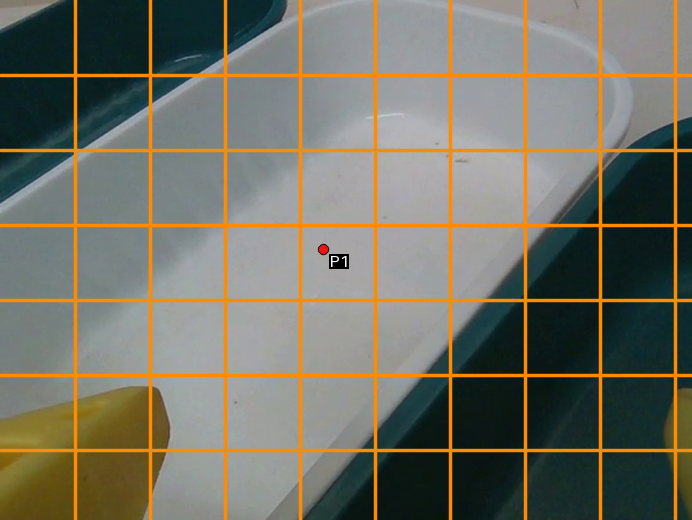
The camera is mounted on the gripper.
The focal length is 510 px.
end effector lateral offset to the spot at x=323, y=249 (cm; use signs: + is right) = -4.0
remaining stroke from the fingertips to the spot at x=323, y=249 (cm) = 12.6
